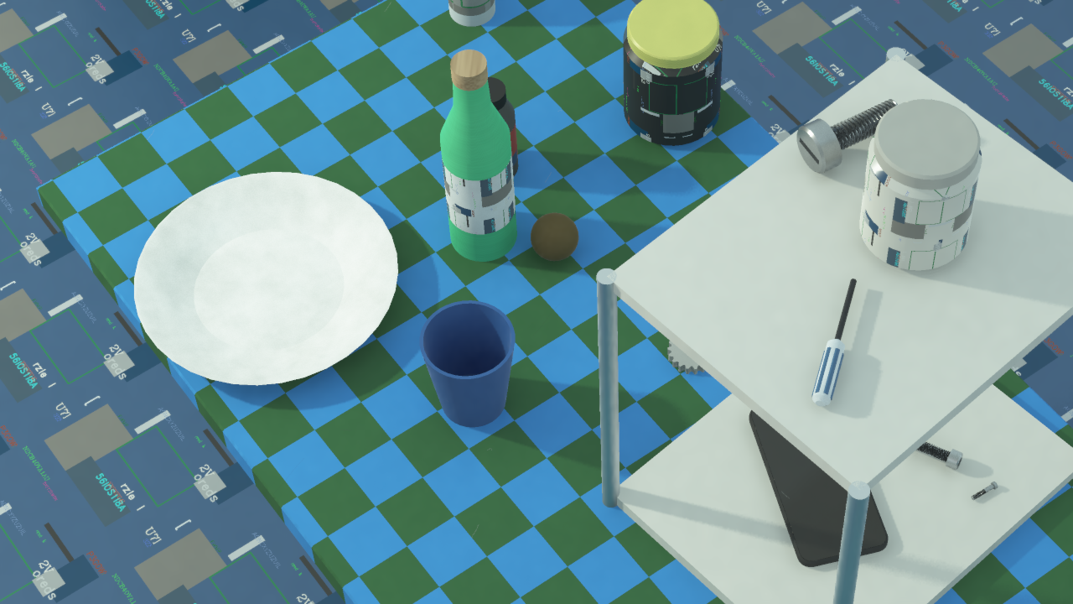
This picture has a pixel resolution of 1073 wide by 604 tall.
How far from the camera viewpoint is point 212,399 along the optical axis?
2.020 meters

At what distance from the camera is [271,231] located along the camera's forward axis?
2.120 m

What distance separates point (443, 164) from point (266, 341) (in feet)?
0.722

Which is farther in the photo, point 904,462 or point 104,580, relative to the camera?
point 104,580

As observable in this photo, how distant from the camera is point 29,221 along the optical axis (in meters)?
2.977

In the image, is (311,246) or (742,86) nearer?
(311,246)

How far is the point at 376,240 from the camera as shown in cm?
208.9

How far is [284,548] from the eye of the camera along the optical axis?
268.5cm

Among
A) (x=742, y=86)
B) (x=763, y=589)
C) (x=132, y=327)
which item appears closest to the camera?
(x=763, y=589)

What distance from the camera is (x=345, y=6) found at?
3.174 m

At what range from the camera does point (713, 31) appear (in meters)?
2.084

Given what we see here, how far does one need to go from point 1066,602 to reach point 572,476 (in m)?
0.413

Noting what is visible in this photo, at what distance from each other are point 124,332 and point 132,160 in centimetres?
72.3

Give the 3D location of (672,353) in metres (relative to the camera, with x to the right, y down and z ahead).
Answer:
(0.117, 0.044, 2.021)

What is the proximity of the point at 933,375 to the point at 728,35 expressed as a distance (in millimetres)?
1538

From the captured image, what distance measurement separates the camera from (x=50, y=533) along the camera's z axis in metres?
2.708

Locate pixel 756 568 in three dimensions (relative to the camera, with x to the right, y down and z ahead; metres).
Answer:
(0.177, 0.214, 1.890)
